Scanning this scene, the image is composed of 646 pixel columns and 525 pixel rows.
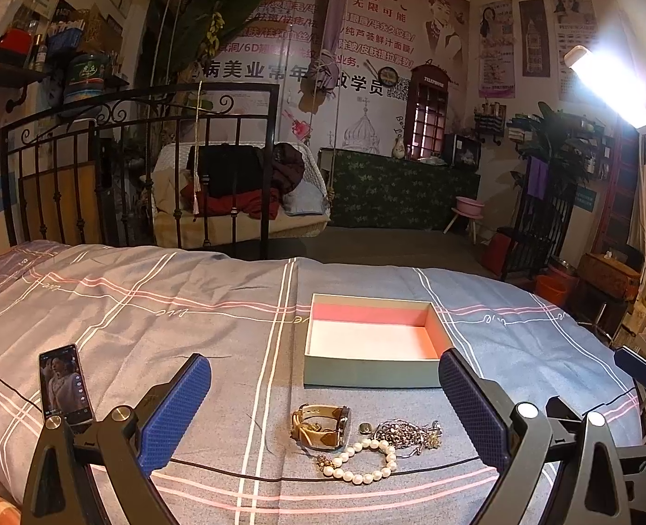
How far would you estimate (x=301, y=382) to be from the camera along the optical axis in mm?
338

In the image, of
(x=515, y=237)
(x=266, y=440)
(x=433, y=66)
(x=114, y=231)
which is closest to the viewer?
(x=266, y=440)

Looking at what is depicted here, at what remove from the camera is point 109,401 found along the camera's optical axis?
239mm

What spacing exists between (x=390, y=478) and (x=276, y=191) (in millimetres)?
1699

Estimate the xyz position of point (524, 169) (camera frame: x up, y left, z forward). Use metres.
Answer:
(1.037, -2.188, 2.398)

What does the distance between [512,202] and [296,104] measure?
2.533m

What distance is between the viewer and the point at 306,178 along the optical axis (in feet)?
6.721

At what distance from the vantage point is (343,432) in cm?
23.7

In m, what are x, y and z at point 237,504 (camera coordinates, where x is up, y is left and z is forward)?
(-0.207, 0.075, 0.169)

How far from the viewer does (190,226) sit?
141.8 centimetres

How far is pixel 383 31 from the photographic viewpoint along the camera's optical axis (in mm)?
2397

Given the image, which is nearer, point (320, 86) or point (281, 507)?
point (281, 507)

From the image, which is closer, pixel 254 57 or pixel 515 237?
pixel 515 237

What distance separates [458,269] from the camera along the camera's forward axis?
209.3cm

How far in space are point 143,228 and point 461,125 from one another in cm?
370.8

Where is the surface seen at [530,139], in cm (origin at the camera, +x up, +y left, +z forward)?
(128.9, -211.9, 214.5)

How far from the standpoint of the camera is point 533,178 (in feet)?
5.011

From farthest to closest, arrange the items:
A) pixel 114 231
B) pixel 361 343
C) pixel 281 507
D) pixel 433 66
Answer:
pixel 433 66 > pixel 114 231 > pixel 361 343 > pixel 281 507

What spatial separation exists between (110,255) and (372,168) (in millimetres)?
2441

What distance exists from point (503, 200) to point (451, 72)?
5.874 ft

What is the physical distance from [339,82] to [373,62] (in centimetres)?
50.6

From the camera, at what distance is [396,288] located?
0.596 m
